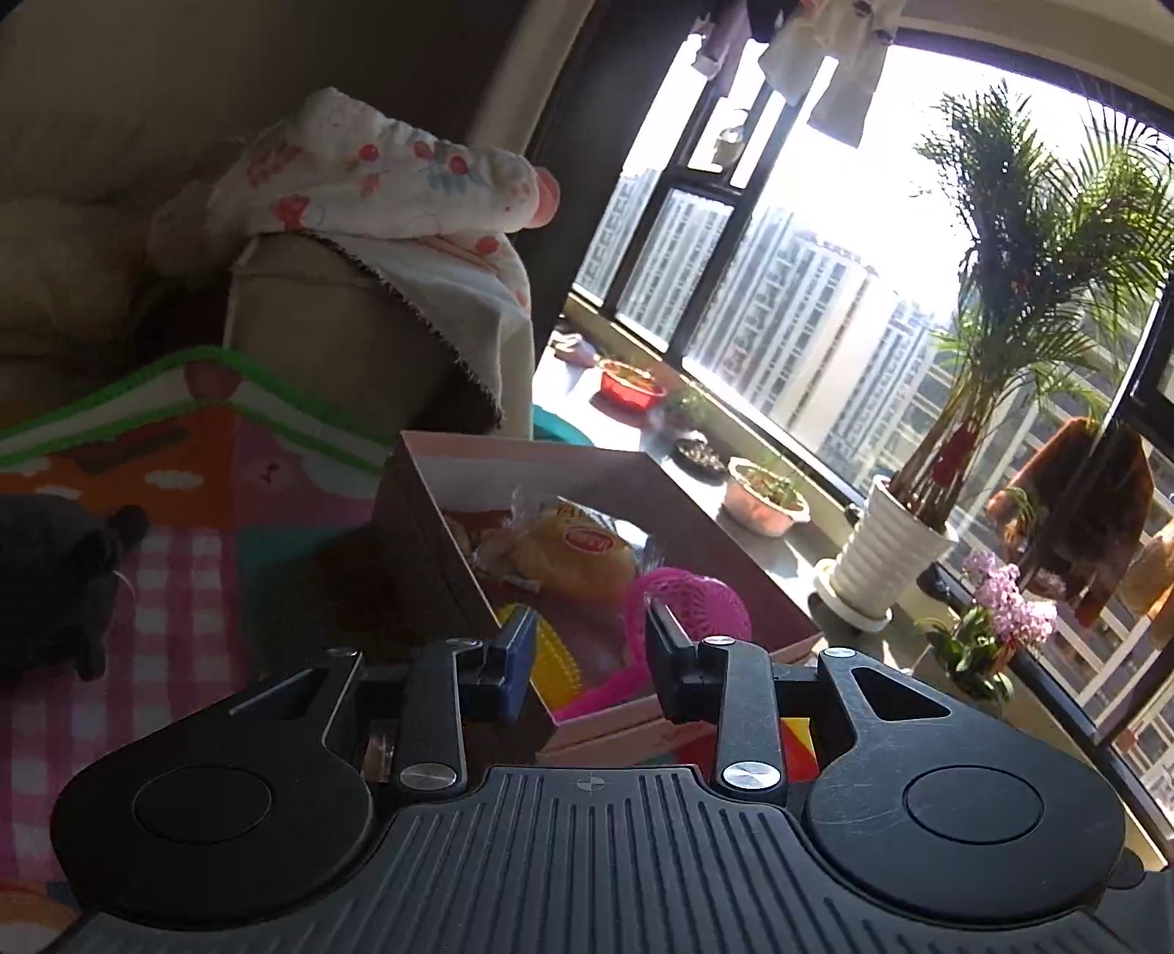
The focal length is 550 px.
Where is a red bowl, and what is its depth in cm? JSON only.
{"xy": [633, 395], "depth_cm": 244.7}
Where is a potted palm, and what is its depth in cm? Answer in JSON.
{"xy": [1029, 299], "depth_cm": 122.2}
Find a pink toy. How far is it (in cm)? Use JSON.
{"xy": [703, 604], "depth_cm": 26.7}
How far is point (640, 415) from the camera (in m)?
2.456
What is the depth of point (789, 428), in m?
2.405
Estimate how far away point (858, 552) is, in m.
1.539
